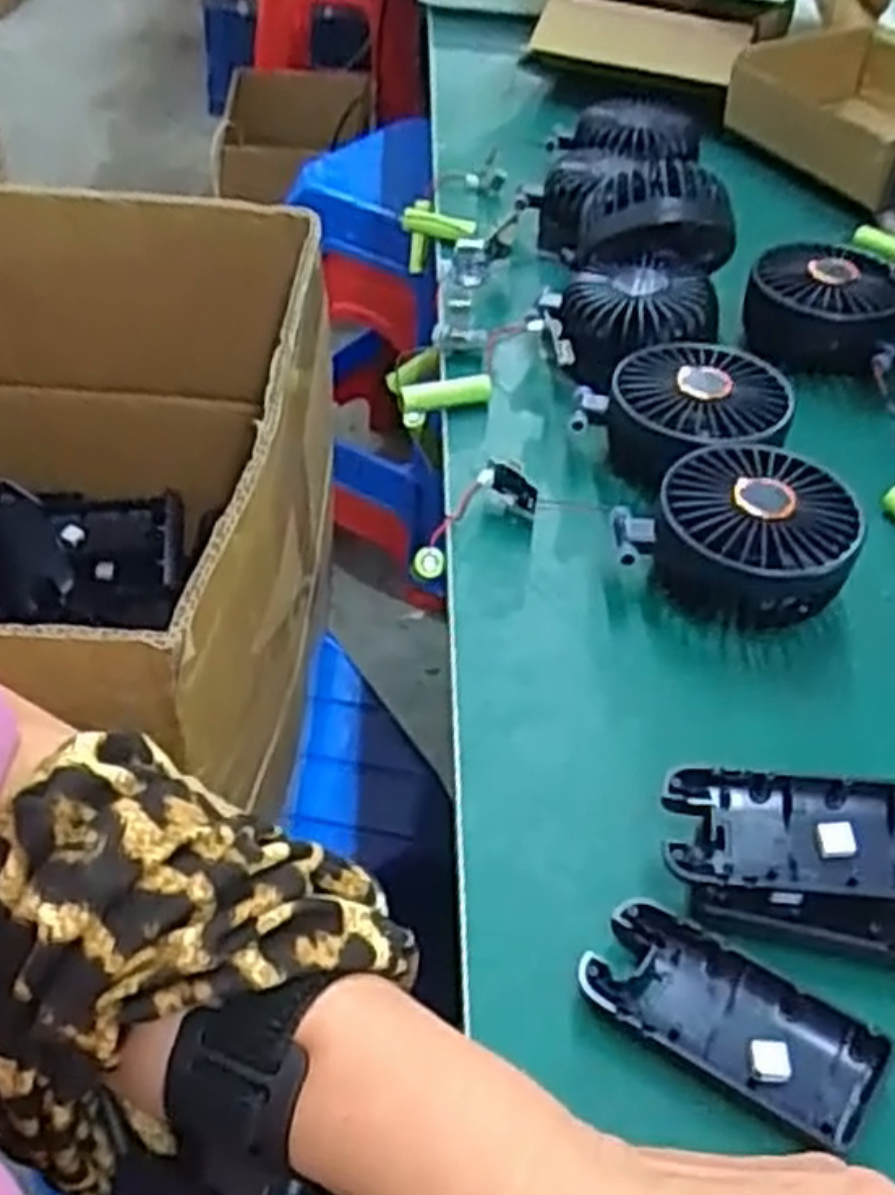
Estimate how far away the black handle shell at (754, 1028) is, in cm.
35.9
